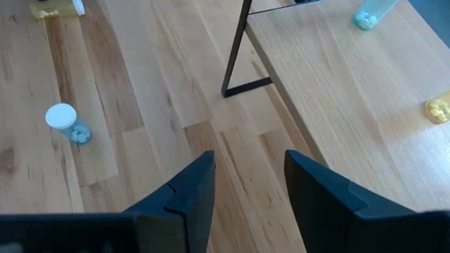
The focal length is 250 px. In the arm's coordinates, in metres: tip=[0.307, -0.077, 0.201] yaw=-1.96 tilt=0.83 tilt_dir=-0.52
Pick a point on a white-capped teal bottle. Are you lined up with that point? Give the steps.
White-capped teal bottle: at (63, 120)
Going straight down, the gripper lands at: (213, 212)
Offset right in the image ~ -0.160 m
Offset up in the image ~ 0.077 m
Image right, in the arm's axes = (cos(yaw), sin(yaw)) = (cos(-1.96), sin(-1.96)) = (-0.379, -0.925)
Image up, in the arm's axes = (-sin(yaw), cos(yaw)) = (0.925, -0.379)
Move = offset right * image right + offset up * image up = -0.160 * (-0.379, -0.925) + 0.077 * (0.925, -0.379) = (0.132, 0.119) m
Goal = tip + move = (0.307, -0.077) + (0.132, 0.119) = (0.439, 0.042) m
Length of the move = sqrt(0.132**2 + 0.119**2) = 0.178 m
Lined up (within 0.02 m)? 0.178 >= 0.02, so no
